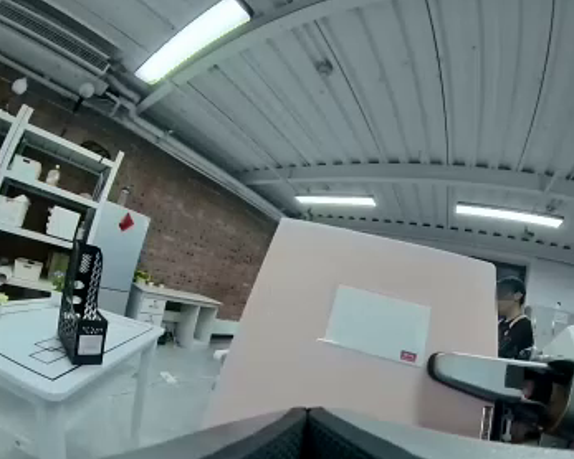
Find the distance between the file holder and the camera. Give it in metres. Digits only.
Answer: 0.71
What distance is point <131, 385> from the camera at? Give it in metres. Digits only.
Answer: 1.73
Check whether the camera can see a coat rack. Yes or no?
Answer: no
